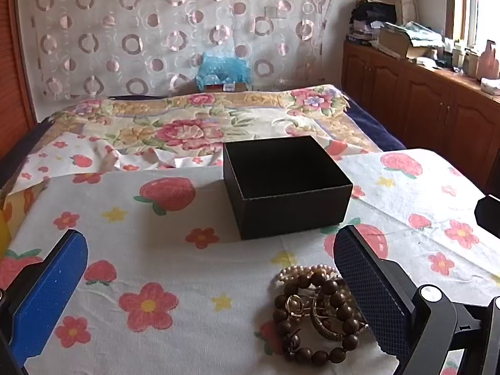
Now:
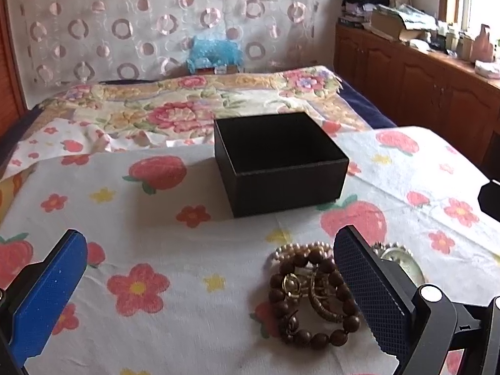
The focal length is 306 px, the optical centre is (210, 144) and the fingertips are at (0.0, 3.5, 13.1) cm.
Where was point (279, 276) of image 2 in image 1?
[283, 296]
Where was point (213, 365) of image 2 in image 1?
out of view
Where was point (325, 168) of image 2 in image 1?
[329, 193]
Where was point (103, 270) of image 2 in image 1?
[114, 288]
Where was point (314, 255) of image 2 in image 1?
[316, 277]
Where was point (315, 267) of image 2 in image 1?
[318, 288]
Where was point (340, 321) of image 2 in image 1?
[340, 340]
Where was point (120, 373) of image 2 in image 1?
out of view
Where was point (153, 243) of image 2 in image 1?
[162, 262]
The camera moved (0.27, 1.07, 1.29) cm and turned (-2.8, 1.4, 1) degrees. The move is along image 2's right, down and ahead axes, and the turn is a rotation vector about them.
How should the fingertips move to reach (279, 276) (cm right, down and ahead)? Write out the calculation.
Match in image 1: (283, 296)
Lens distortion: too large to triangulate
Depth ≈ 23.5 cm
Right of the camera ≈ 5.7 cm
Down from the camera ≈ 11.0 cm
From the fingertips = (right, down, depth) − fingertips = (5.7, 11.0, 23.5) − (0.0, 3.5, 13.1) = (5.7, 7.5, 10.4) cm
Between the fingers? no
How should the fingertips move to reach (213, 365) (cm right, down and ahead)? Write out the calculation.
Match in image 1: out of view, so can't triangulate
Depth ≈ 17.8 cm
Right of the camera ≈ 0.1 cm
Down from the camera ≈ 15.9 cm
From the fingertips = (right, down, depth) − fingertips = (0.1, 15.9, 17.8) − (0.0, 3.5, 13.1) = (0.1, 12.4, 4.7) cm
Between the fingers? no
